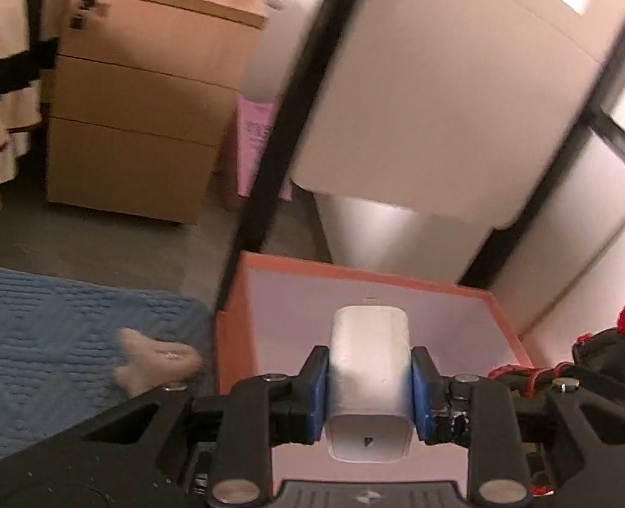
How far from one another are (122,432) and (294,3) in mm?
1323

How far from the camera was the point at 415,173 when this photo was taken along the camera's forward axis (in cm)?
42.2

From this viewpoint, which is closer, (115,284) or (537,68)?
(537,68)

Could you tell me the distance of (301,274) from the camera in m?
0.427

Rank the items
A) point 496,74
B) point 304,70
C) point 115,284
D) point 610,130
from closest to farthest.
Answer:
point 304,70 < point 496,74 < point 610,130 < point 115,284

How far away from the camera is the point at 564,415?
0.075 m

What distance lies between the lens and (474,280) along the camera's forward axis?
56.8cm

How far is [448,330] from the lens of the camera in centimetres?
53.0

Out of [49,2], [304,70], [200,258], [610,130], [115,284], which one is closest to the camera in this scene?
[304,70]

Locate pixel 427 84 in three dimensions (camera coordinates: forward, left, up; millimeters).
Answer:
(358, -96, 147)

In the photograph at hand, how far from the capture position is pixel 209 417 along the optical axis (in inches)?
3.55

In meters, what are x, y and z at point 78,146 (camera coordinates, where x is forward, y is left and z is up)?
(0.897, 0.537, 0.237)

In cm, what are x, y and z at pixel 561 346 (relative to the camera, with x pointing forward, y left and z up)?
(46.1, -29.0, -11.1)

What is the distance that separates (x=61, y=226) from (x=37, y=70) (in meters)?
0.389

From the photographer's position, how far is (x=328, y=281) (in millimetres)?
440

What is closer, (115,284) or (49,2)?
(49,2)

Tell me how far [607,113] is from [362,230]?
0.651 m

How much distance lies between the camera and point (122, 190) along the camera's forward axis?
3.308 feet

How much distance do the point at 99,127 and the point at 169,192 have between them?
0.795 ft

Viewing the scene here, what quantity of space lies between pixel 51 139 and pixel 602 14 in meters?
1.032

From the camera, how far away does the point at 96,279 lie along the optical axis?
36.81 inches

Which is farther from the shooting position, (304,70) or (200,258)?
(200,258)

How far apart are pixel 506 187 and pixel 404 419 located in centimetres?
41.2
